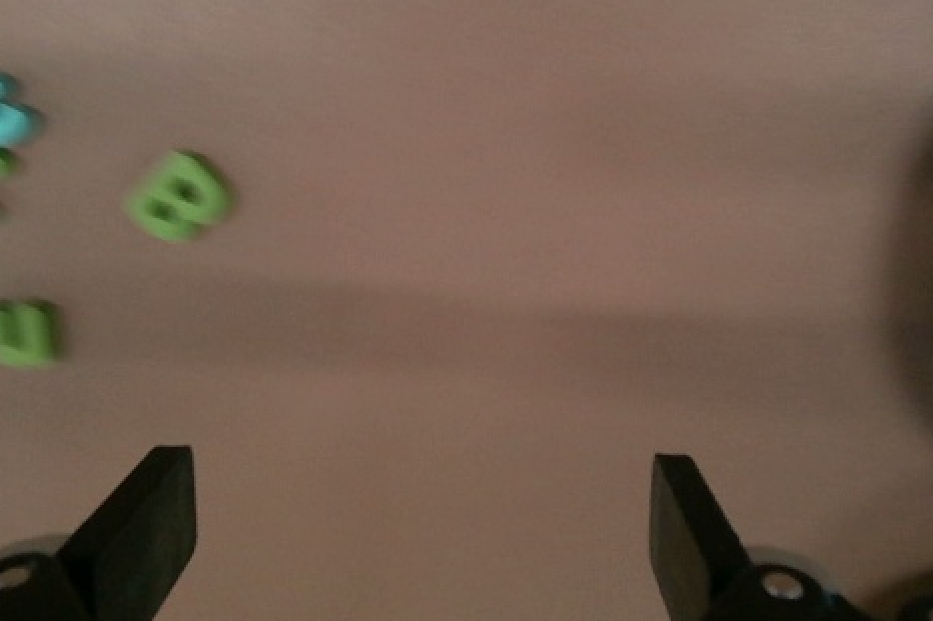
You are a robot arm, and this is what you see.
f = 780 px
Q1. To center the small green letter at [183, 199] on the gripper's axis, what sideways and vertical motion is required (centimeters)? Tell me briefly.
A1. Slide 9.3 cm left and 5.1 cm up.

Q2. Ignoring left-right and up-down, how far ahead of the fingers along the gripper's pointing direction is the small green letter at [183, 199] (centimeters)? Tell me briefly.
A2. Roughly 11.7 cm.

